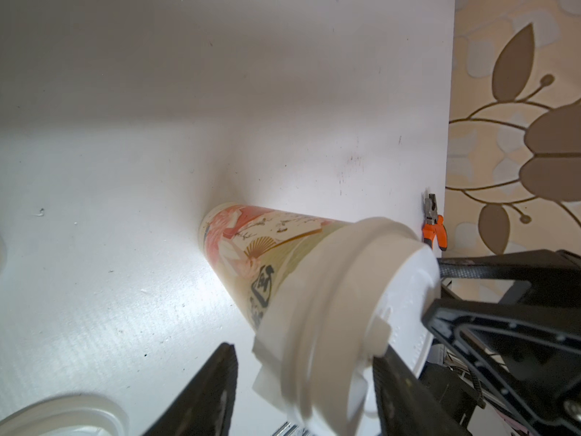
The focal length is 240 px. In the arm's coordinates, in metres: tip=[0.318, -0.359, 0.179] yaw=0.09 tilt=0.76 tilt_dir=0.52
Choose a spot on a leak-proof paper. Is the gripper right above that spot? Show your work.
Leak-proof paper: pixel (271, 341)
Where the gripper would land: (305, 355)
Error right in the image ≈ -0.011 m
Error up in the image ≈ 0.008 m
Image right, in the arm's axes = (cos(yaw), sin(yaw)) = (cos(0.09), sin(0.09)) = (0.996, 0.090)
Image up, in the arm's axes = (-sin(yaw), cos(yaw)) = (-0.090, 0.996)
Move = error right × image right + error up × image up = -0.011 × (0.996, 0.090) + 0.008 × (-0.090, 0.996) = (-0.012, 0.007) m
New position = tip + move = (0.318, -0.359) + (-0.012, 0.007) = (0.306, -0.352) m
Length of the move = √((-0.012)² + 0.007²) = 0.014 m
Lined up (within 0.02 m)? 0.014 < 0.02, so yes
